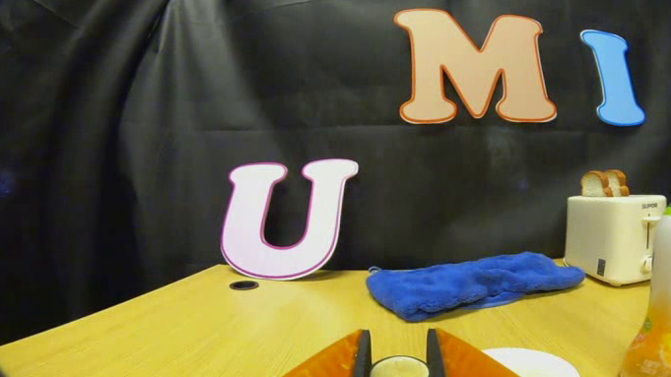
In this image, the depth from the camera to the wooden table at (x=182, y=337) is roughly 28.5 cm.
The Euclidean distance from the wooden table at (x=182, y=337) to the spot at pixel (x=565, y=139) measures 78.2 cm.
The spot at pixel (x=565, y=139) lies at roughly 54.5 cm from the camera.
